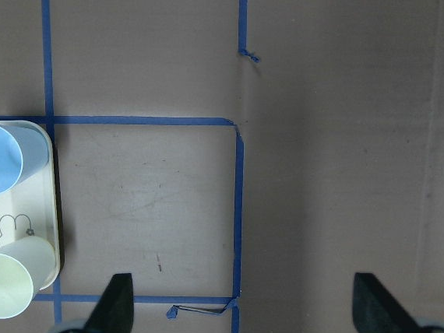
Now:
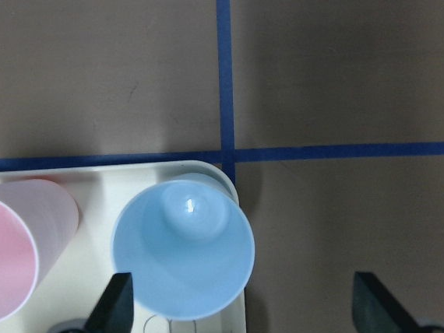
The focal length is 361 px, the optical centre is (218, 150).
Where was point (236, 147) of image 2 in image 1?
[54, 114]
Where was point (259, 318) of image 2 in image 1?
[69, 221]
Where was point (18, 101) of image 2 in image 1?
out of view
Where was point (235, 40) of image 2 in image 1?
[54, 50]
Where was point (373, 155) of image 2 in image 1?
[136, 124]
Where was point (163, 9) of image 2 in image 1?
[12, 30]
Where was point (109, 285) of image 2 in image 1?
on the gripper
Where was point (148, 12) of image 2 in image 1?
[2, 31]
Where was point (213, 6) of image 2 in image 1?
[40, 30]
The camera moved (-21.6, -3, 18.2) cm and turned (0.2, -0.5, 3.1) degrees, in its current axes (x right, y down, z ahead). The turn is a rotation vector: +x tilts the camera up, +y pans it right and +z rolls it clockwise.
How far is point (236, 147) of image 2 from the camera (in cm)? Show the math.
In image 1: (54, 114)
Lens distortion: small
Corrected for the turn = (54, 114) rotated by (-0.2, 0.5, -3.1) degrees = (56, 124)
Shift in x = 56 − 236 = -180 px
Pixels from centre = 56 − 218 = -162 px
Depth = (focal length × move right − pixels from centre × move ahead) ÷ shift = (361 × (-21.6) − (-162) × 18.2) ÷ (-180) = (-7797.6 − (-2948.4)) ÷ (-180) = -4849.2 ÷ (-180) = 26.9 cm
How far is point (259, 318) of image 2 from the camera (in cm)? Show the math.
In image 1: (69, 221)
Lens distortion: small
Corrected for the turn = (69, 221) rotated by (-0.2, 0.5, -3.1) degrees = (77, 230)
Shift in x = 77 − 259 = -182 px
Pixels from centre = 77 − 218 = -141 px
Depth = (focal length × move right − pixels from centre × move ahead) ÷ shift = (361 × (-21.6) − (-141) × 18.2) ÷ (-182) = (-7797.6 − (-2566.2)) ÷ (-182) = -5231.4 ÷ (-182) = 28.7 cm
